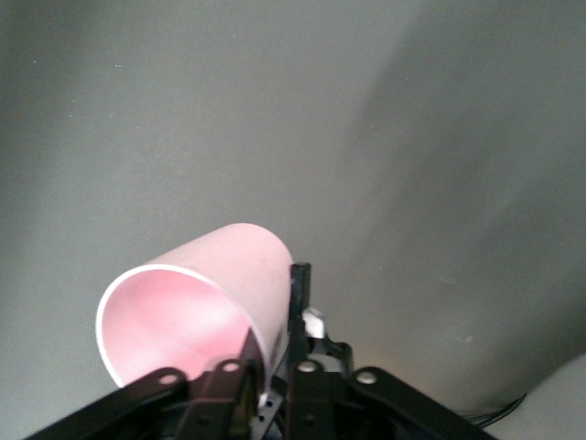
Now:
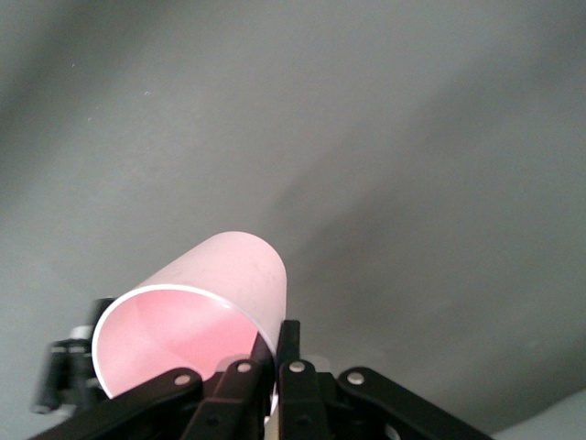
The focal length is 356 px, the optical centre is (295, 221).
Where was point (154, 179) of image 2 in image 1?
[152, 159]
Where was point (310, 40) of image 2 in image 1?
out of view
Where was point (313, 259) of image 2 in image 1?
[345, 196]
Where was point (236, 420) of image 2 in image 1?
on the gripper
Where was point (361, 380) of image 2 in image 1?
on the gripper
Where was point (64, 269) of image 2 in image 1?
[96, 286]
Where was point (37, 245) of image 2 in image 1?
[63, 268]
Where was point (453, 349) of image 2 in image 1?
[528, 253]
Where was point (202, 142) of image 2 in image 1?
[189, 101]
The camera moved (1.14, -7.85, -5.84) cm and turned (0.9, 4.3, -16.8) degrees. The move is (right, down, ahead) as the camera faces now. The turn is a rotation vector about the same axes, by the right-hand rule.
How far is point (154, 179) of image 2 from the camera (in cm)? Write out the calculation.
In image 1: (152, 159)
Lens distortion: small
Corrected for the turn = (152, 159) rotated by (-0.9, -4.3, 16.8) degrees = (145, 119)
Parallax in y = 119 − 179 = -60 px
Pixels from centre = 119 − 221 = -102 px
Depth = (focal length × move down − pixels from centre × move ahead) / parallax = (356 × (-7.85) − (-102) × (-5.84)) / (-60) = (-2794.6 − 595.68) / (-60) = -3390.28 / (-60) = 56.5 cm
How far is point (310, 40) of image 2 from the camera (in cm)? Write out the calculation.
In image 1: out of view, so can't triangulate
Depth ≈ 47.9 cm
